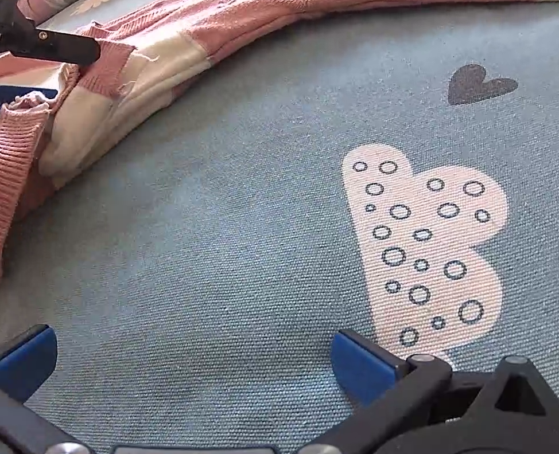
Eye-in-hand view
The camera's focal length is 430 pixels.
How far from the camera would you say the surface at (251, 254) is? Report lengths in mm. Around 194 mm
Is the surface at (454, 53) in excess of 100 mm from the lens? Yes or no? Yes
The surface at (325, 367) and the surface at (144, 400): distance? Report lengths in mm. Around 76 mm
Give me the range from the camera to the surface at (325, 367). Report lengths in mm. Around 150 mm
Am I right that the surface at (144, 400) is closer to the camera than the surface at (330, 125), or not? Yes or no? Yes
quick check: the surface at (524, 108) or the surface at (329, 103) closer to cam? The surface at (524, 108)
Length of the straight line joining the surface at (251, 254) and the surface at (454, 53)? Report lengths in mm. Around 173 mm
